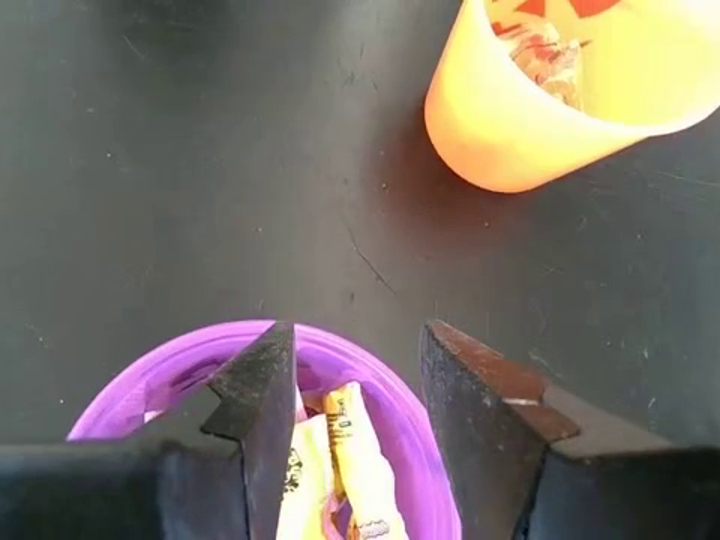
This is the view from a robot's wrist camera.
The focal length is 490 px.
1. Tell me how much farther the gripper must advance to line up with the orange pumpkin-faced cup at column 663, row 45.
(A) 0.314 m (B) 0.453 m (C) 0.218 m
C
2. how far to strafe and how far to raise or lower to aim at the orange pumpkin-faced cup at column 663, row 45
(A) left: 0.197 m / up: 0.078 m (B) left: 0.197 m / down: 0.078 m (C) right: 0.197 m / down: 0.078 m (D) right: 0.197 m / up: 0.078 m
D
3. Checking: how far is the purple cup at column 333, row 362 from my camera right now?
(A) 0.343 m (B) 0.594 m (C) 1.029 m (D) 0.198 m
D
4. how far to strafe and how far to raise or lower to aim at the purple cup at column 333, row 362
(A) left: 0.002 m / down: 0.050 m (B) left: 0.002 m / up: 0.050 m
A
